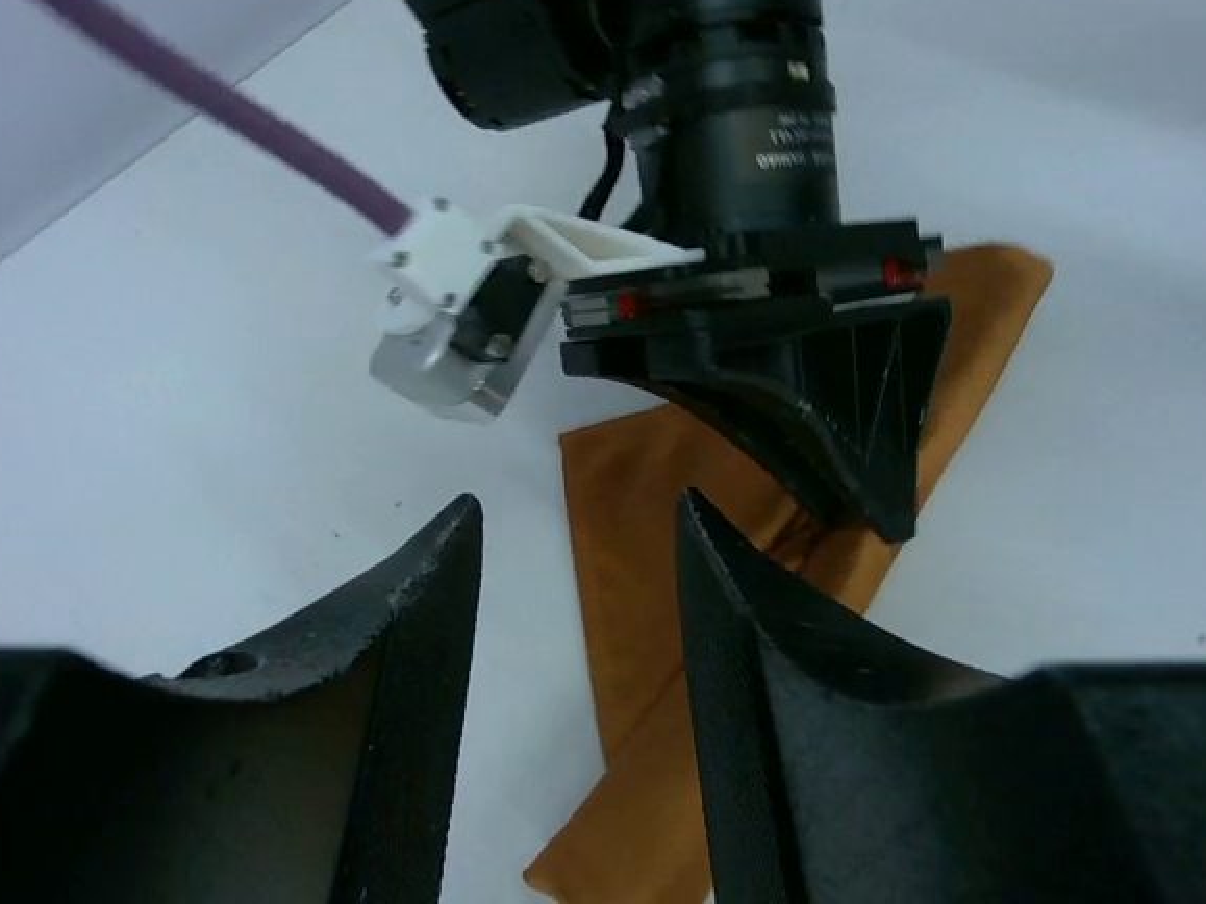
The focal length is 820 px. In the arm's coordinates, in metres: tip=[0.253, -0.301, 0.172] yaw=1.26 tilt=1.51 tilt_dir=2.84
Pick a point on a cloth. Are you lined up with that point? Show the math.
Cloth: at (632, 846)
Going straight down, the gripper lands at: (673, 726)
Offset right in the image ≈ -0.014 m
Offset up in the image ≈ -0.035 m
Image right, in the arm's axes = (cos(yaw), sin(yaw)) = (cos(1.26), sin(1.26)) = (0.306, 0.952)
Image up, in the arm's axes = (-sin(yaw), cos(yaw)) = (-0.952, 0.306)
Move = offset right × image right + offset up × image up = -0.014 × (0.306, 0.952) + (-0.035) × (-0.952, 0.306) = (0.029, -0.024) m
Goal = tip + move = (0.253, -0.301) + (0.029, -0.024) = (0.282, -0.325) m
Length of the move = √(0.029² + (-0.024)²) = 0.038 m
Lined up (within 0.02 m)? 0.038 ≥ 0.02, so no
